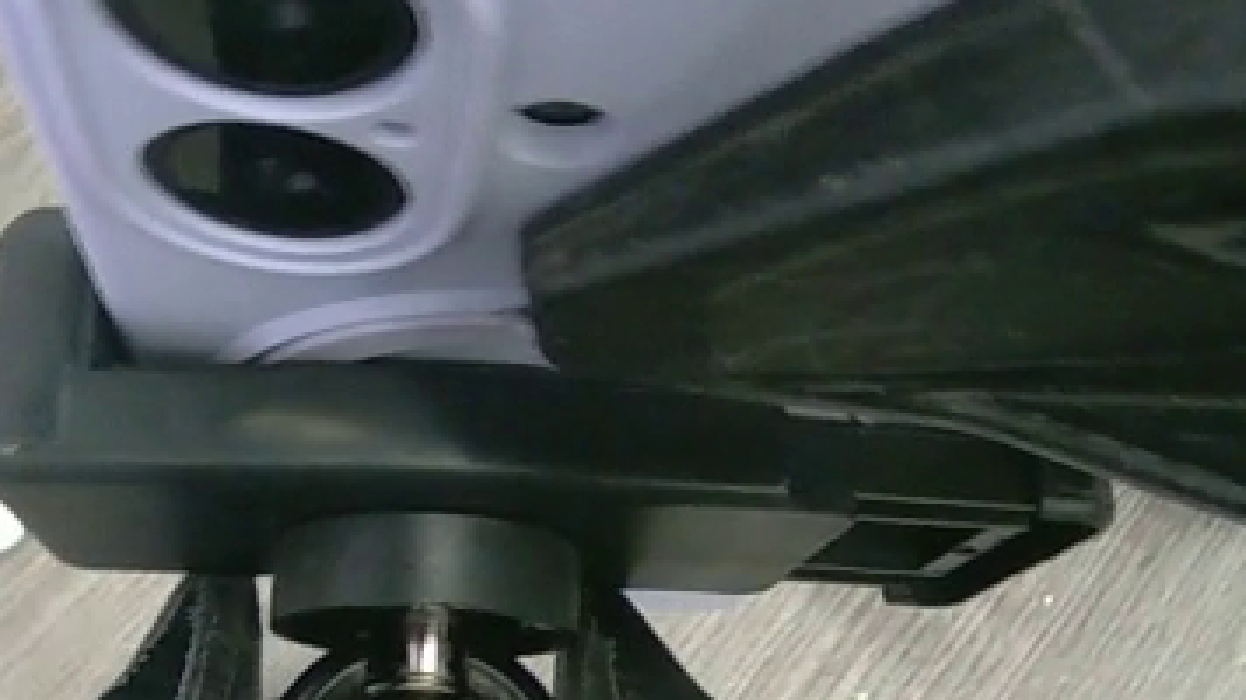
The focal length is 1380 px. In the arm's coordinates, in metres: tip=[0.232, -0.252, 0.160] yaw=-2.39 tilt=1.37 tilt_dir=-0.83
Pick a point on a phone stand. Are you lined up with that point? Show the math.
Phone stand: pixel (519, 453)
Going straight down, the gripper lands at: (420, 609)
Gap right in the image ~ 0.004 m
Gap up in the image ~ -0.006 m, after correcting for the viewing angle (in raw pixels, the point is above the landing spot)
Image right, in the arm's axes = (cos(yaw), sin(yaw)) = (cos(-2.39), sin(-2.39)) = (-0.731, -0.683)
Image up, in the arm's axes = (-sin(yaw), cos(yaw)) = (0.683, -0.731)
Move = gap right * image right + gap up * image up = 0.004 * (-0.731, -0.683) + (-0.006) * (0.683, -0.731) = (-0.007, 0.002) m
Target = tip + move = (0.232, -0.252) + (-0.007, 0.002) = (0.225, -0.250) m
Length of the move = sqrt((-0.007)**2 + 0.002**2) = 0.007 m
Lined up (within 0.02 m)? 0.007 < 0.02, so yes
